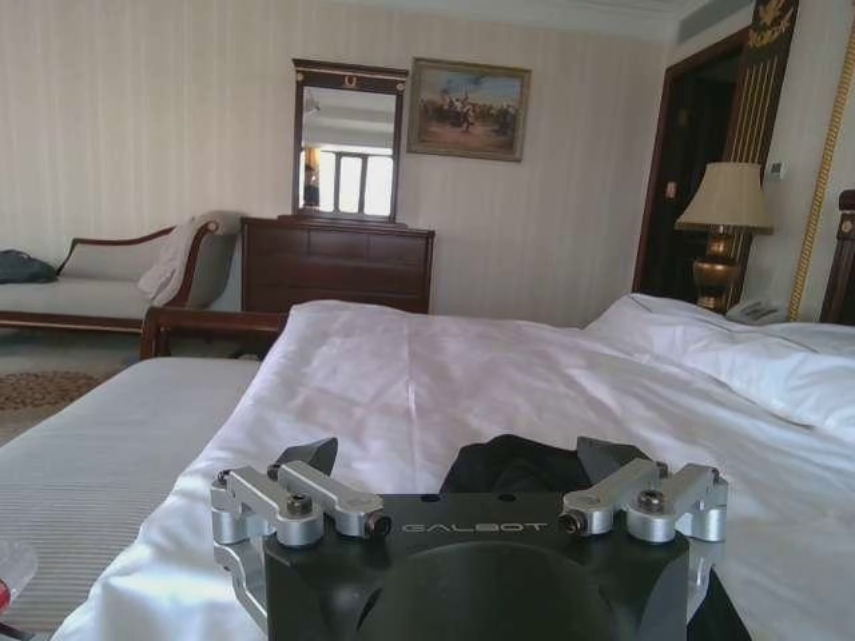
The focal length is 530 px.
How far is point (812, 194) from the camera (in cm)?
229.8
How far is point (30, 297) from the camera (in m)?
2.878
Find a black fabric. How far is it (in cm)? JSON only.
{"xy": [509, 464], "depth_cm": 68.0}
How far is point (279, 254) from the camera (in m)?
3.147
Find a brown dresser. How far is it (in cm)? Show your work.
Pixel: (301, 259)
Edge pixels: (243, 264), (430, 264)
Span in the image = 430 - 243 = 187 px
Physical span ≈ 112.5 cm
Distance from the camera = focal length × physical span / span in the image = 530 × 112.5 / 187 = 318.9 cm
